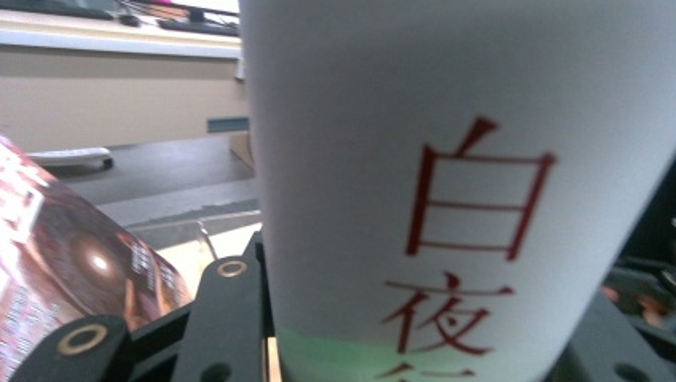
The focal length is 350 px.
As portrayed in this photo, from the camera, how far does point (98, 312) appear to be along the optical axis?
20.6cm

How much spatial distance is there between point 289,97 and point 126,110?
1.48 meters

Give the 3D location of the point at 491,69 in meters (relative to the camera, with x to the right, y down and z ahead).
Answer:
(0.018, -0.014, 0.041)

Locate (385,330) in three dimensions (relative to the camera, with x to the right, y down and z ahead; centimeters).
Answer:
(0.8, 2.4, 6.0)

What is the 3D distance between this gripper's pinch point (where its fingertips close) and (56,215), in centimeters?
22.6

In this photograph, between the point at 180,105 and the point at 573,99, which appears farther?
the point at 180,105

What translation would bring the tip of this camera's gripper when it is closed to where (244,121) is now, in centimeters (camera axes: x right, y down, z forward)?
(-44.3, -32.7, 147.9)

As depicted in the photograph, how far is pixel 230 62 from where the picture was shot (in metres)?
1.42

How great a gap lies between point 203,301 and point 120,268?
0.23m

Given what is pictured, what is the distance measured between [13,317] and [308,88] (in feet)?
0.64

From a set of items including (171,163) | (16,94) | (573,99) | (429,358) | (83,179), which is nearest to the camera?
(573,99)

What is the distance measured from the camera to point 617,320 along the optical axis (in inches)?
2.63

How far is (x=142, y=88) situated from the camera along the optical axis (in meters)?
1.27

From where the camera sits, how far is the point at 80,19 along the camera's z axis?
1.22 meters

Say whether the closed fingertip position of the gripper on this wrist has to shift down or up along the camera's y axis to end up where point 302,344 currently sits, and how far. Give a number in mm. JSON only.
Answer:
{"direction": "down", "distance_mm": 23}

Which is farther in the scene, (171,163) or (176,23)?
(171,163)

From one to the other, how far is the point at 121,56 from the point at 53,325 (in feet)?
4.23

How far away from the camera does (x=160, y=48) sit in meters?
1.24

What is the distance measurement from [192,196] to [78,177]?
53.3 centimetres

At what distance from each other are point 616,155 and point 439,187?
2.2cm

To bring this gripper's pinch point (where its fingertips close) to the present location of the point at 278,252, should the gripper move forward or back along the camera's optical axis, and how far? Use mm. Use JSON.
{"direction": "back", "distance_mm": 52}

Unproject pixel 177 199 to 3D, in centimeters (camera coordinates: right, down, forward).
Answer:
(-75.3, 4.1, 161.3)

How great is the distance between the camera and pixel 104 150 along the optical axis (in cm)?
171.5

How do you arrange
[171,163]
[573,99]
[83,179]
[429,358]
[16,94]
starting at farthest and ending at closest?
1. [171,163]
2. [83,179]
3. [16,94]
4. [429,358]
5. [573,99]

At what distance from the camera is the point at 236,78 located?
1.47m

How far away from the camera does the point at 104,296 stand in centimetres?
21.9

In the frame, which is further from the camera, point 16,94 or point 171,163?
point 171,163
